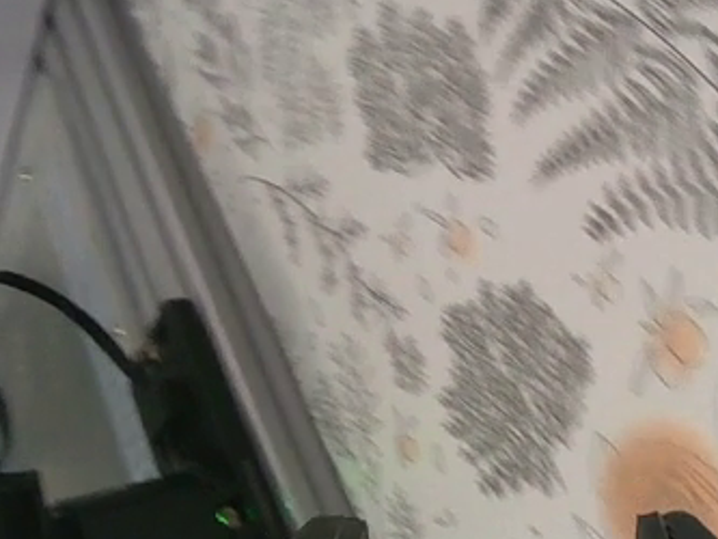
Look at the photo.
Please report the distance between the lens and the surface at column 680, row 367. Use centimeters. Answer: Maybe 20.3 centimeters.
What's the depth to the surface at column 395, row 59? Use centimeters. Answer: Maybe 28.2 centimeters.
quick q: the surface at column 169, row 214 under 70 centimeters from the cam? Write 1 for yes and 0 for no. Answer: 1
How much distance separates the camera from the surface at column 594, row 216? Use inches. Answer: 8.7 inches, roughly.
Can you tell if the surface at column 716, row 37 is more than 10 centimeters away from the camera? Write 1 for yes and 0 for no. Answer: 1
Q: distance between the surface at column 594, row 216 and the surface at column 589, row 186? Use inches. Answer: ~0.3 inches
